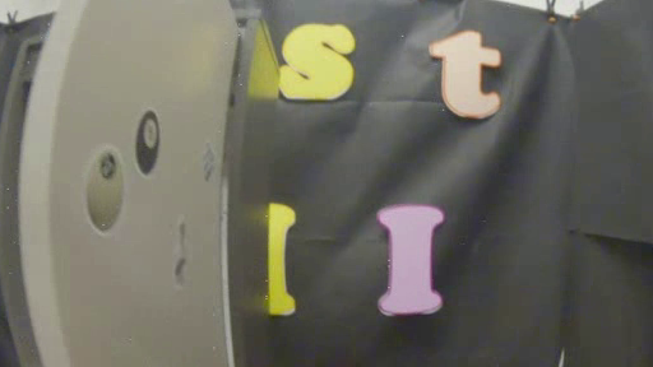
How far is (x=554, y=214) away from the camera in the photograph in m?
0.954

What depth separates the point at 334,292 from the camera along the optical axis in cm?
100.7

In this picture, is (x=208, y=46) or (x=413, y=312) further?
(x=413, y=312)

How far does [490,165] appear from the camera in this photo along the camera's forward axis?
0.992 m

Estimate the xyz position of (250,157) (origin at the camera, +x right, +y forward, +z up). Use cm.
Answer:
(-10.4, 56.9, 4.3)

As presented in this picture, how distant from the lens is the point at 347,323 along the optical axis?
99.6cm

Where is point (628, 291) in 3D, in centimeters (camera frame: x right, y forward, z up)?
(64.1, 69.6, -24.2)

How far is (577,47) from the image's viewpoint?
0.956 meters

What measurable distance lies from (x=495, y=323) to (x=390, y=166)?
0.542 meters

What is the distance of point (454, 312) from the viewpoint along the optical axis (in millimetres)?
978

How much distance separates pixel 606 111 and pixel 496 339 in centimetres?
73.4

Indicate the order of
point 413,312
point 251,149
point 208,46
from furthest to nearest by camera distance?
point 413,312, point 251,149, point 208,46

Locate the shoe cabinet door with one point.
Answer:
(129, 185)

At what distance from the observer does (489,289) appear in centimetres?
97.8

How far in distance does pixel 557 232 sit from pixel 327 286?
61.5cm

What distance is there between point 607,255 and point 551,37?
0.724 metres

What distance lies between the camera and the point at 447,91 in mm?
1032

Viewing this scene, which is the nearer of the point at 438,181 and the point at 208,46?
the point at 208,46
